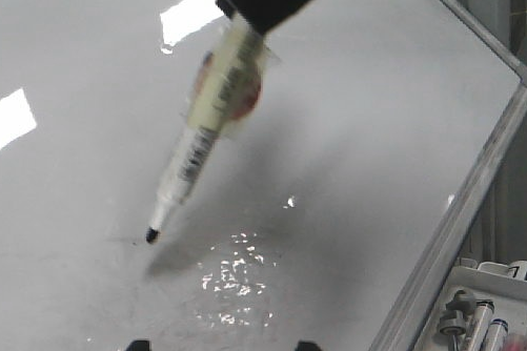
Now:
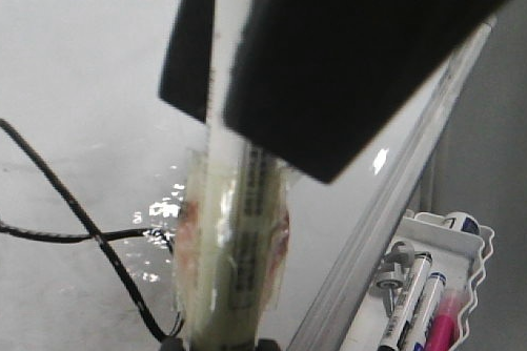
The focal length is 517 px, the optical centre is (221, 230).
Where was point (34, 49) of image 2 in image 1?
[150, 154]
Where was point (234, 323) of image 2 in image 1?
moved
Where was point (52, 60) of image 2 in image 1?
[163, 160]
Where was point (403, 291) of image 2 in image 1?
[466, 337]
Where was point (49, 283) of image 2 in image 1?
[169, 325]
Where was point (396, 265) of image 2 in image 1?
[457, 312]
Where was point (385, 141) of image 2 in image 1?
[433, 201]
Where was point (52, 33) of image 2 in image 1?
[162, 140]
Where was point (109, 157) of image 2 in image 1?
[206, 229]
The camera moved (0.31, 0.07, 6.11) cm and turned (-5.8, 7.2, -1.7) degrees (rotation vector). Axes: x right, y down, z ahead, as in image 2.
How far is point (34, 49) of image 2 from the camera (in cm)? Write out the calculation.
In image 1: (150, 154)
Lens distortion: small
With the camera's turn undone = (150, 154) rotated by (5.8, -7.2, 1.7) degrees = (83, 94)
Parallax in x = 83 − 34 = 49 px
Pixels from centre = 83 − 221 = -138 px
Depth = (focal length × move right − pixels from centre × move ahead) ÷ parallax = (517 × 0.31 − (-138) × 6.11) ÷ 49 = (160.27 − (-843.18)) ÷ 49 = 1003.45 ÷ 49 = 20.5 cm
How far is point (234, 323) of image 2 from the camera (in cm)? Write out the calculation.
In image 1: it moved, so can't triangulate
Depth ≈ 11.1 cm
